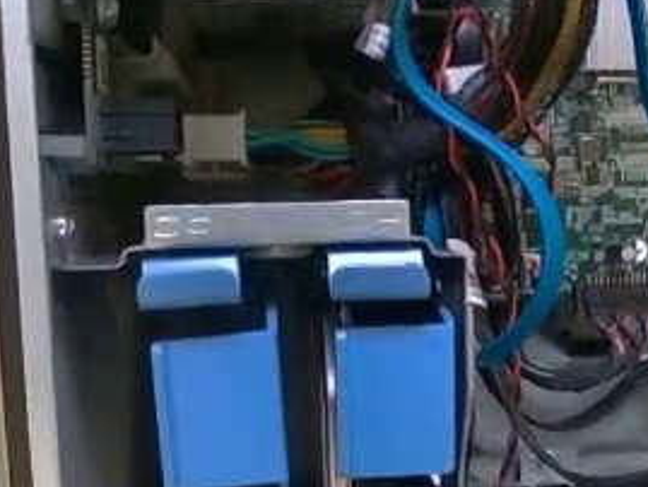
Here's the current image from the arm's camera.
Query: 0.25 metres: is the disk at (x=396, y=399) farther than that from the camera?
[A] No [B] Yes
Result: [A] No
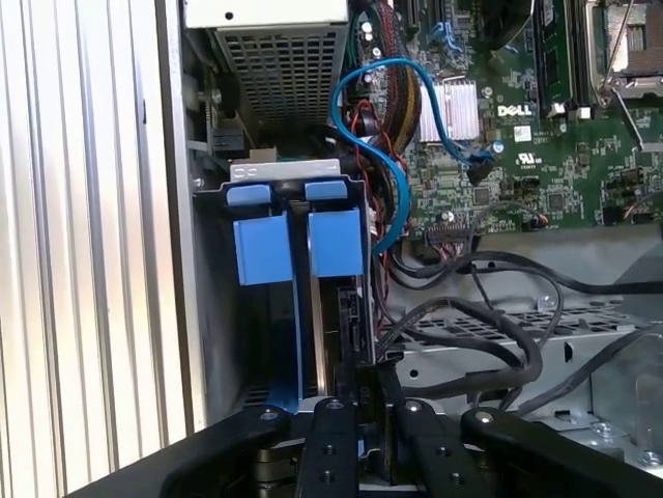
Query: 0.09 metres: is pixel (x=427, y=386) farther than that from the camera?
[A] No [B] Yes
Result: [B] Yes
